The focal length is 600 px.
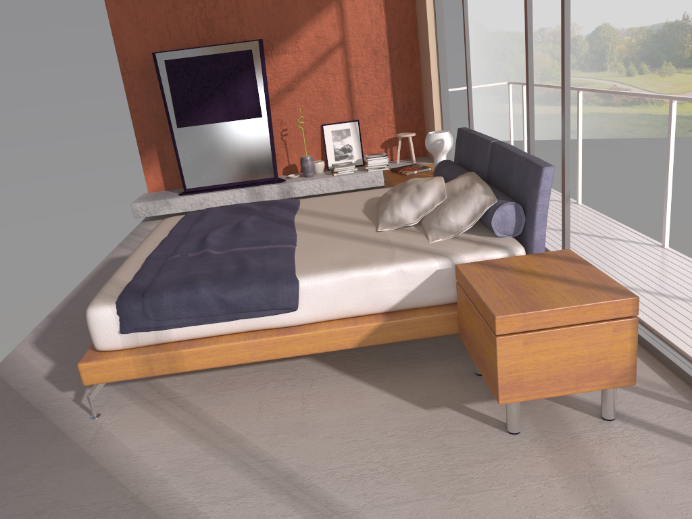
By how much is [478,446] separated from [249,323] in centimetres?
124

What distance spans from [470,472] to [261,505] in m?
0.81

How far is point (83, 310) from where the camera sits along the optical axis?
14.8 ft

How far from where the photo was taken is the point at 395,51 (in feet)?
23.2

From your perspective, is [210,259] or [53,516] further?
[210,259]

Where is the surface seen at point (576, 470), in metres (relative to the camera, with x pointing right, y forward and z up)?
(0.86, 2.25, -0.79)

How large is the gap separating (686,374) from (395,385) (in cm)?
131

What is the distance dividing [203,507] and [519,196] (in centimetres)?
217

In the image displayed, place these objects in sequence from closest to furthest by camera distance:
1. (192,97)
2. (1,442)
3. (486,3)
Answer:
1. (1,442)
2. (192,97)
3. (486,3)

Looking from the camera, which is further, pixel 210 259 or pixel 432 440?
pixel 210 259

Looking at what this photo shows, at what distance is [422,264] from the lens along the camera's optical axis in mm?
2960

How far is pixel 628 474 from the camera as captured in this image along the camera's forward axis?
7.20 feet

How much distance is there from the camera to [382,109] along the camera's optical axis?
7.28m

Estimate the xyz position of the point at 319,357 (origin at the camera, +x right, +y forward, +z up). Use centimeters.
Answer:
(-15, 334, -55)

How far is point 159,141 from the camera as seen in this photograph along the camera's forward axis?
7.21 metres

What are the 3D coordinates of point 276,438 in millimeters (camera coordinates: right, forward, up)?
(-308, 2664, -795)

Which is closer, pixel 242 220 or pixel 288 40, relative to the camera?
pixel 242 220

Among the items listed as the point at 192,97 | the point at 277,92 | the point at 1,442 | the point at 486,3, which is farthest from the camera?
the point at 486,3

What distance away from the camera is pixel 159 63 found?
6565mm

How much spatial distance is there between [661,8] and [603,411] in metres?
21.2

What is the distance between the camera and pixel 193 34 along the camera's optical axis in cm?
686

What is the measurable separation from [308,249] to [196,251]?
2.17 ft

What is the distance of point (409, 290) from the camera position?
299 centimetres
